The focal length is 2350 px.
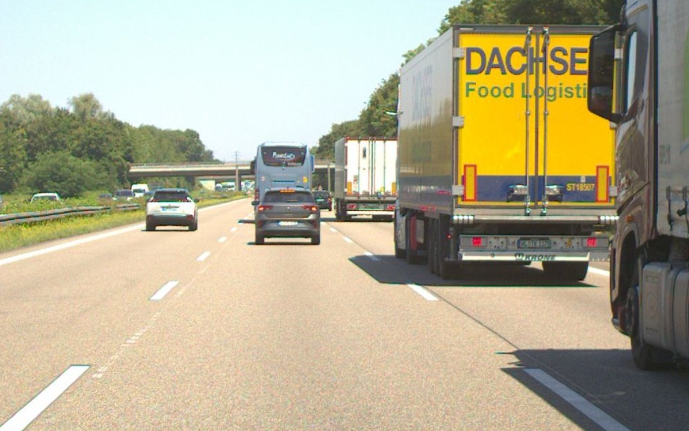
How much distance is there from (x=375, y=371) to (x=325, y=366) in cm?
64

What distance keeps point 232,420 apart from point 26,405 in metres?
1.74

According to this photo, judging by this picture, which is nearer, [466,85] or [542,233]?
[466,85]

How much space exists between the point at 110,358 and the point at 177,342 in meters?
2.35

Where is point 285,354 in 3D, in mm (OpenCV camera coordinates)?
(-537, 1248, 21170)

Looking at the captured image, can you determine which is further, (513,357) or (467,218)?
(467,218)

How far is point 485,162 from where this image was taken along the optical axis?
113ft

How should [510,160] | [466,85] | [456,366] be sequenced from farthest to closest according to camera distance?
[466,85]
[510,160]
[456,366]

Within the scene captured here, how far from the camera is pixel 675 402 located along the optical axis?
55.0 ft

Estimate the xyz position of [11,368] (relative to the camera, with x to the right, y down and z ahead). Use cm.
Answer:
(-273, 124, 1917)

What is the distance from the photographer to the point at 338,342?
22853mm

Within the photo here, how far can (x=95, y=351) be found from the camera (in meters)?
21.2

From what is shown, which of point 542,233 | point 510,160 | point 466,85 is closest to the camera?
point 510,160

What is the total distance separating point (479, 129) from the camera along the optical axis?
3452 centimetres

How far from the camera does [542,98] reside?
114ft

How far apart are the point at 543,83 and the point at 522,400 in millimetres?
18333

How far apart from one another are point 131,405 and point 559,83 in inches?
758

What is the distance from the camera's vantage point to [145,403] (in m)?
16.4

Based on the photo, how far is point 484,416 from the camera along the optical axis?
51.8 feet

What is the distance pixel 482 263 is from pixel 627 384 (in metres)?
19.4

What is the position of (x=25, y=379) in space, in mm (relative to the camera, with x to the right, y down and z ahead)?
(-2508, 1280, 18443)

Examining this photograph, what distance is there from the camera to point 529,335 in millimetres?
24170

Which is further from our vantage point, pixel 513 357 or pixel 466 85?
pixel 466 85
